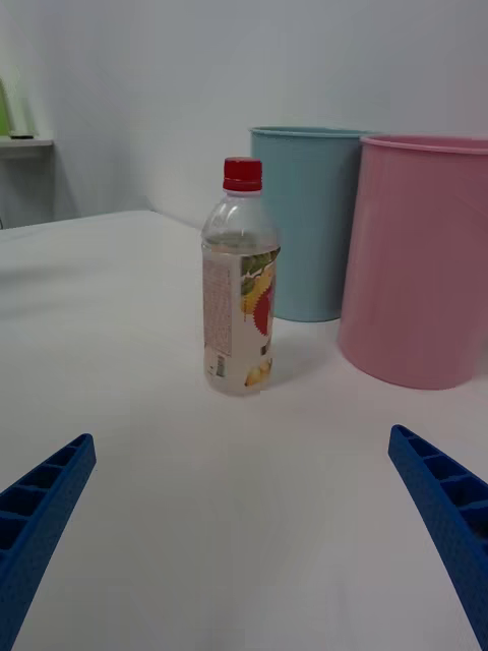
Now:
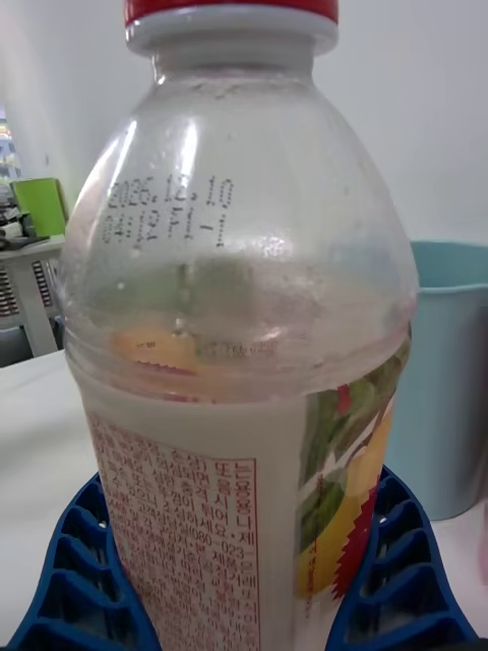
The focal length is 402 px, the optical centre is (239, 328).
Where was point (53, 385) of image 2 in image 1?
[14, 248]
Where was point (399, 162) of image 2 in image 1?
[317, 63]
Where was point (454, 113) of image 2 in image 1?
[356, 24]
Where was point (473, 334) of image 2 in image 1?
[343, 171]
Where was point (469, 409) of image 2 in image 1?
[340, 232]
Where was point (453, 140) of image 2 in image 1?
[354, 46]
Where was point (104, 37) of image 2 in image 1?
out of view
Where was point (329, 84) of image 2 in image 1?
out of view
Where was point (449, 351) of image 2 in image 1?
[327, 183]
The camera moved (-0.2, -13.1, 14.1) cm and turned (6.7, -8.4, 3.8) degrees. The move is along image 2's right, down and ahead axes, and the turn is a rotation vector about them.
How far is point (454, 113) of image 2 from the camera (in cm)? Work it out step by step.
Same point in image 1: (356, 24)
Lens distortion: too large to triangulate
Estimated depth ≈ 35.4 cm
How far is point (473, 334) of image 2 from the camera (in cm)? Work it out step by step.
Same point in image 1: (343, 171)
Lens distortion: small
Corrected for the turn = (343, 171) rotated by (-6.7, 8.4, -3.8) degrees = (394, 209)
Parallax in y = 209 - 334 = -125 px
Pixels from centre = 209 - 328 = -119 px
Depth = (focal length * move down - pixels from centre * move ahead) / parallax = (402 * (-13.1) - (-119) * 14.1) / (-125) = (-5266.2 - (-1677.9)) / (-125) = -3588.3 / (-125) = 28.7 cm
